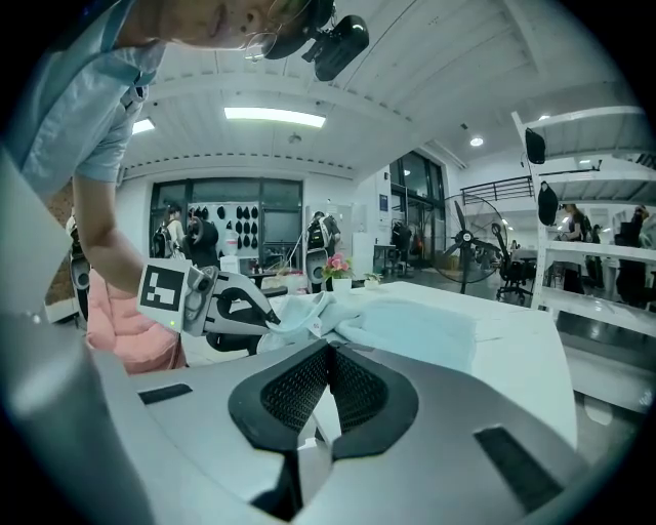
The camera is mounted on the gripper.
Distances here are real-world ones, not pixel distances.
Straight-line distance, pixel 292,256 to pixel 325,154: 2.3 m.
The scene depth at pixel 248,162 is 2.6 m.
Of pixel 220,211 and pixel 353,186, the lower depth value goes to pixel 220,211.
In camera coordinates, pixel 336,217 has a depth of 3.0 m.
